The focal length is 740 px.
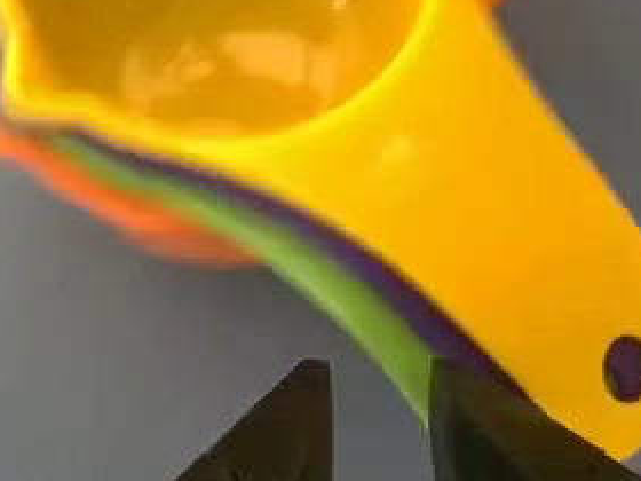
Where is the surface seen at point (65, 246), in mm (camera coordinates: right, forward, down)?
(-57, 165, 1)

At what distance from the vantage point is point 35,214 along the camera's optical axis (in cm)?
16.6

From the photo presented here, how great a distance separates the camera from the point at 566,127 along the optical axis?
17.6 centimetres

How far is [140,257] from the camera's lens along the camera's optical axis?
0.540 feet

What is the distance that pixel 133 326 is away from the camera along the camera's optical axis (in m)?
0.161

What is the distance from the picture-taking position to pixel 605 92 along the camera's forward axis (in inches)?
7.03

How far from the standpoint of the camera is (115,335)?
0.160 m

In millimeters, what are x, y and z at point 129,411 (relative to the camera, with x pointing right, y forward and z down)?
(-41, 156, 36)

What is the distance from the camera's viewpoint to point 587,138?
0.176 m

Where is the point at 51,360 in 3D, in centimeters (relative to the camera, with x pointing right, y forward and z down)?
(-5.8, 15.8, 2.6)

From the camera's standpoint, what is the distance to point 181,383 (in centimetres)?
15.8

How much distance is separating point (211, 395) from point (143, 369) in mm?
16

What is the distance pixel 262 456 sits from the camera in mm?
73
